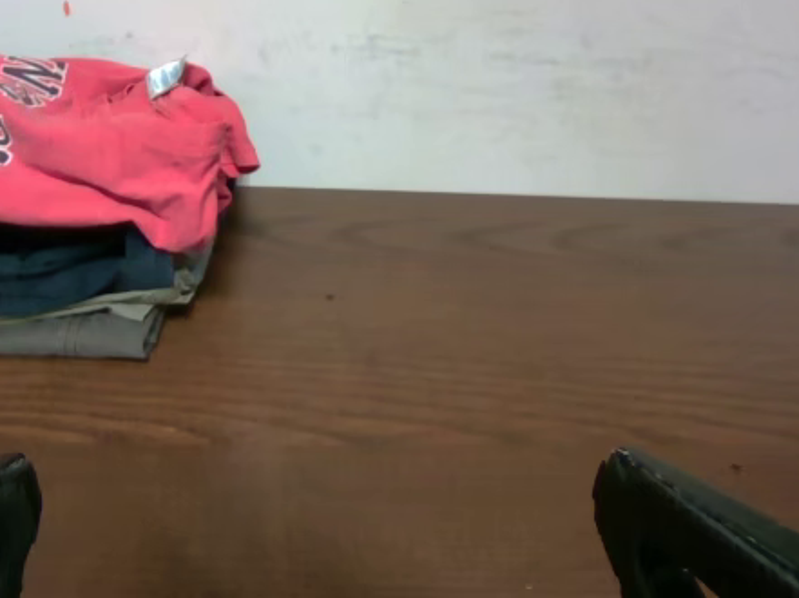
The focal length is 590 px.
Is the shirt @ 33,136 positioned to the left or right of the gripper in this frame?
left
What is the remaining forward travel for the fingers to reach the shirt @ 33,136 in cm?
28.7 cm
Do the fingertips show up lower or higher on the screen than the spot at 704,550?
higher
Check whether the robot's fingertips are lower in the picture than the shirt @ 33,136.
yes
